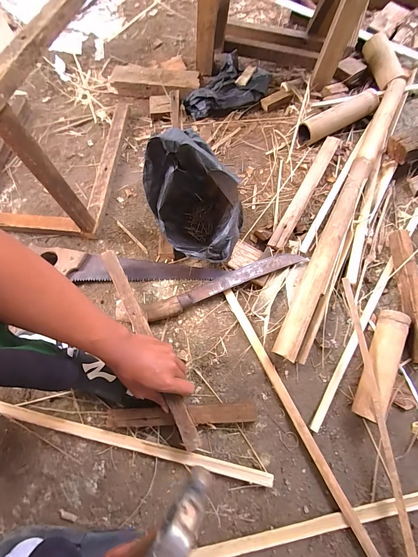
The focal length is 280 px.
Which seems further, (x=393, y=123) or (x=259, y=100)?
(x=259, y=100)

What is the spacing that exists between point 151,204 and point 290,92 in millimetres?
471

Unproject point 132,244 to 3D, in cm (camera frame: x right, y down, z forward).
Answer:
(-16.0, -7.2, 57.6)

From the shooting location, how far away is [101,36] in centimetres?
78.7

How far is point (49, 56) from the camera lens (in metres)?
0.759

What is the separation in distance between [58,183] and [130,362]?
30.5cm

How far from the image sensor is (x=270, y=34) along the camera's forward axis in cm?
72.9

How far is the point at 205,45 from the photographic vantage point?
66.5 centimetres

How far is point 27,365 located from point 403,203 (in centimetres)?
71.8

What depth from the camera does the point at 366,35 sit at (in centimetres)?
69.9

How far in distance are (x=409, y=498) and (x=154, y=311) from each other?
49.6 cm

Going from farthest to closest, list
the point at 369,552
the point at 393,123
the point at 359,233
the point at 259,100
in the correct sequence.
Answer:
the point at 259,100 > the point at 393,123 > the point at 359,233 > the point at 369,552

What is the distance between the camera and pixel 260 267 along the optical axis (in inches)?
21.16

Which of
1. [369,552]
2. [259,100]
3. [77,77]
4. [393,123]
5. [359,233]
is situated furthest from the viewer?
[77,77]

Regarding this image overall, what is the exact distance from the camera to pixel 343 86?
70.1 centimetres

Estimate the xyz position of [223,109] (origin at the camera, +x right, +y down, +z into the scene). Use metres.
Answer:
(0.036, -0.409, 0.667)

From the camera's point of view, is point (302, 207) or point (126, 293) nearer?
point (126, 293)

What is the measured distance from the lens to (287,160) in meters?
0.628

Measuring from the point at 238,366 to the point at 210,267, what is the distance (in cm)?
19.7

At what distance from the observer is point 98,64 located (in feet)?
2.518

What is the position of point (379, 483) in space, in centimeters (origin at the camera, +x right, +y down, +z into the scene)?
(26.9, 32.3, 43.5)

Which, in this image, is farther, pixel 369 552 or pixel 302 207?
pixel 302 207

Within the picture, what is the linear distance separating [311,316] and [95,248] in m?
0.444
